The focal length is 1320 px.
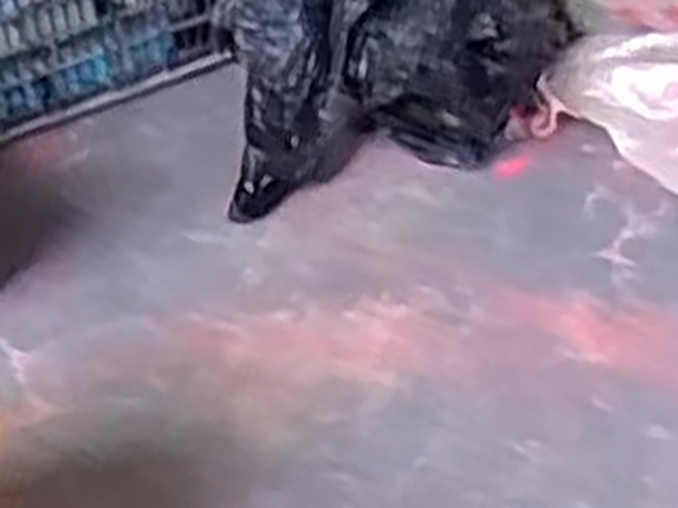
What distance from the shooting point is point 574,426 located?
118.6cm

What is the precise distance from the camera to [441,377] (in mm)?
1272

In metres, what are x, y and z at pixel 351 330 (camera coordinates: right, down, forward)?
(0.013, 0.078, 1.348)

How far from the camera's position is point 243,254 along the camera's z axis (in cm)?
149.2

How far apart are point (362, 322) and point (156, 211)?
0.364 m

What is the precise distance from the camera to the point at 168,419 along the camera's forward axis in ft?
4.113

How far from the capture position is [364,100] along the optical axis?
61.46 inches

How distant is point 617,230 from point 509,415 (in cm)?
33.4

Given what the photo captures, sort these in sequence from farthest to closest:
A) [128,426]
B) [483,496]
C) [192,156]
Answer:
[192,156], [128,426], [483,496]

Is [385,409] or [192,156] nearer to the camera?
[385,409]

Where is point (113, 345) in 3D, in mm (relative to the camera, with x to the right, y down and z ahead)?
(-230, 93, 1361)

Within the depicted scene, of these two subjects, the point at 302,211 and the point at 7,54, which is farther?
the point at 7,54

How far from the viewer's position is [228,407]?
126.4 centimetres

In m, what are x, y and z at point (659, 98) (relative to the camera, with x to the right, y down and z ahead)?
(0.390, -0.188, 1.592)

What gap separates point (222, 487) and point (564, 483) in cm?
29.7

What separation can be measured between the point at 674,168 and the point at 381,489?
584 millimetres

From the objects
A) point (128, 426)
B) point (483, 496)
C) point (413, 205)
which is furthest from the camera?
point (413, 205)

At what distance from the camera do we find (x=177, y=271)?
4.838 feet

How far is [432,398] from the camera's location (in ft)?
4.069

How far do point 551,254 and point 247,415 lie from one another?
403mm

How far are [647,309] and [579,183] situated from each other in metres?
0.265

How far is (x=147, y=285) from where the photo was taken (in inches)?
57.16

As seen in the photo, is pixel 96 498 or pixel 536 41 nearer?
pixel 96 498
